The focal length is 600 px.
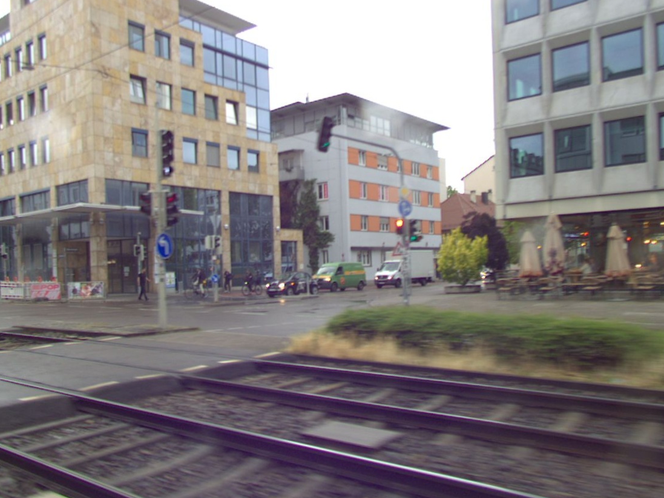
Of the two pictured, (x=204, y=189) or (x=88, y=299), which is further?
(x=204, y=189)

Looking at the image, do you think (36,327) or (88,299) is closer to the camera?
(36,327)

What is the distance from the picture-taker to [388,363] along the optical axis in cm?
891

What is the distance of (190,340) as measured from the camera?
40.4 feet

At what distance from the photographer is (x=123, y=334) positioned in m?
12.8

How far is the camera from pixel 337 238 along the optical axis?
57.0 m

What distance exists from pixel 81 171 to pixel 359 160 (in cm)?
2963

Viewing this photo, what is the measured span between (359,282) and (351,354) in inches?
1422

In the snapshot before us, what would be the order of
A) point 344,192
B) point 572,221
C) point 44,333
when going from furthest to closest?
point 344,192 > point 572,221 > point 44,333

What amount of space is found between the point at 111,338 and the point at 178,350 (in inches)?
105

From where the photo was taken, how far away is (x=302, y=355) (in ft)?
32.0

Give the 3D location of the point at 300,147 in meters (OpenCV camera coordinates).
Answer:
(-3.18, -9.74, 59.77)

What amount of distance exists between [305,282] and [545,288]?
13.1m

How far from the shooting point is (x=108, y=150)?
35.7m

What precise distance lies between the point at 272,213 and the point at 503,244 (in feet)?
64.3

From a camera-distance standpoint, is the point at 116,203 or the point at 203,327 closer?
the point at 203,327

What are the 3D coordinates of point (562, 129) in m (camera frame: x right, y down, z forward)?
(9.45, -4.78, 26.05)

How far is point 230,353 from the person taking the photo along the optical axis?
10157 mm

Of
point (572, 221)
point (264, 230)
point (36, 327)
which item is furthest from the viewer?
point (264, 230)

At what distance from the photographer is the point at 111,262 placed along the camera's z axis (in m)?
40.7

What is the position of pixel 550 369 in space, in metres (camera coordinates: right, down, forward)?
(2.80, 1.52, 8.04)

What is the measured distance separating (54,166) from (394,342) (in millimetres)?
34465

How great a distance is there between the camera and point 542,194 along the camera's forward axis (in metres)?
26.5
